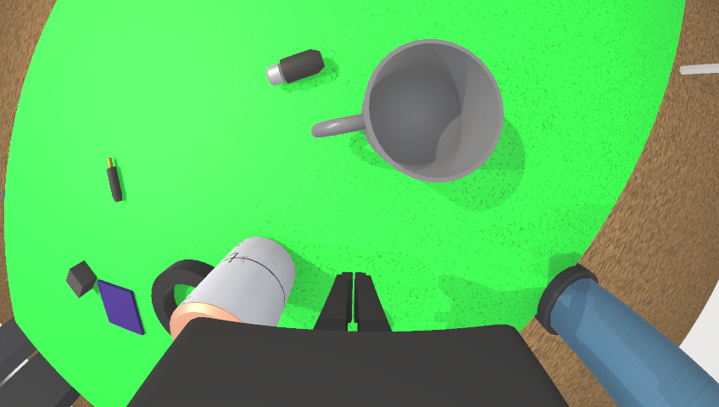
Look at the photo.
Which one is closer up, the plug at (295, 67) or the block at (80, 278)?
The plug
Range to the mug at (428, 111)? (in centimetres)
About 23.1cm
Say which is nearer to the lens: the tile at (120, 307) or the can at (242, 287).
The can
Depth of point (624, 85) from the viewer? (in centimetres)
About 22.4cm
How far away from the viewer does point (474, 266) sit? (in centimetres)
About 26.9cm
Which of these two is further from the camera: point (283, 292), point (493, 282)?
Point (493, 282)
